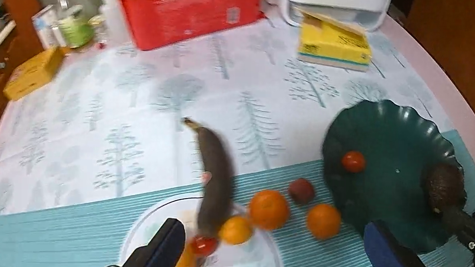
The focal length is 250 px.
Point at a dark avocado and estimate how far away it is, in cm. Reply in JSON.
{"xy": [445, 185], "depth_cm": 25.9}
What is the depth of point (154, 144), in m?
0.328
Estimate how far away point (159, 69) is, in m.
0.408
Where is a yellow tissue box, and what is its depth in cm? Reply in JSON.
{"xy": [333, 45], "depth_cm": 39.3}
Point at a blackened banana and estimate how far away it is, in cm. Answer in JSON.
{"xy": [215, 177], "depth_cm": 27.5}
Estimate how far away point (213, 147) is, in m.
0.296
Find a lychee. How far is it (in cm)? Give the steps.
Location: (301, 191)
Edges: (293, 181), (309, 202)
Span in pixels = √((309 - 293)² + (202 - 181)²) = 26 px
Actual span ≈ 3.1 cm
Distance from the camera = focal length · actual span / span in pixels = 250 · 3.1 / 26 = 29.8 cm
